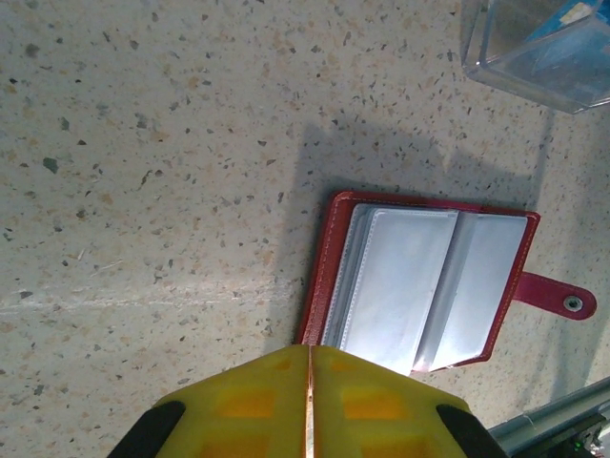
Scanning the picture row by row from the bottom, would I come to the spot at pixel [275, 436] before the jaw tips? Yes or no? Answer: Yes.
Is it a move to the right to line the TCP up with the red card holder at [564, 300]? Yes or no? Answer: Yes.
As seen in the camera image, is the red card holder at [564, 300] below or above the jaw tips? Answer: Above.
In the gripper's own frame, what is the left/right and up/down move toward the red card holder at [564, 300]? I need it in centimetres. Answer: 16.0 cm to the right; 7.3 cm down.
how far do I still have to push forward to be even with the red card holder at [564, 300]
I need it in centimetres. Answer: About 12.1 cm.
